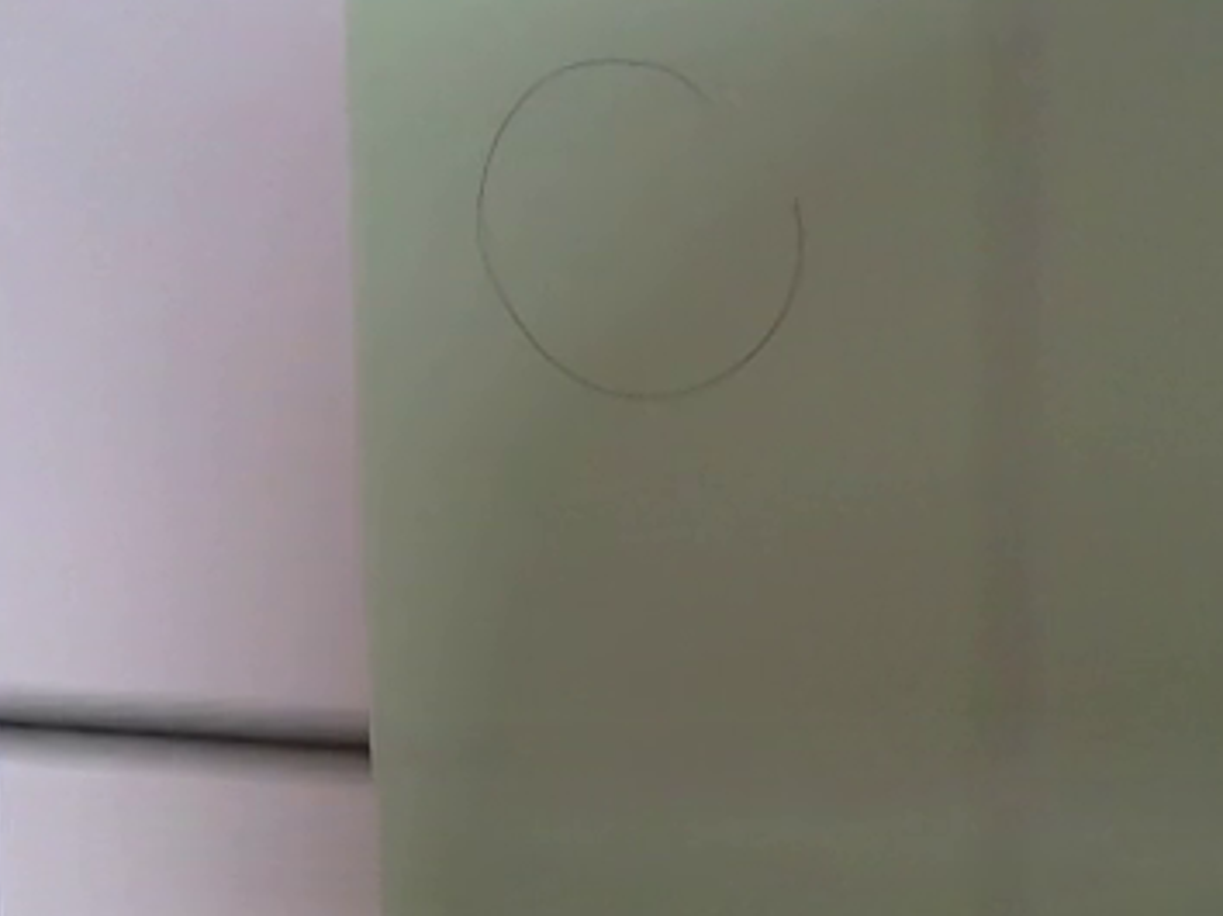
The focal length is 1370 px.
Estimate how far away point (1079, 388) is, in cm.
9.7
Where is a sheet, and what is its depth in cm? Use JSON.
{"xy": [1072, 648], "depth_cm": 9.8}
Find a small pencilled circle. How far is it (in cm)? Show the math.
Pixel: (640, 233)
Edge pixels: (529, 338), (721, 139)
Span in the image = √((721 - 529)² + (338 - 139)²) = 277 px
Actual span ≈ 2.2 cm
Depth = focal length · actual span / span in the image = 1370 · 2.2 / 277 = 10.9 cm
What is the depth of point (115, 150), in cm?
12.3
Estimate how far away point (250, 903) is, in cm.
12.4
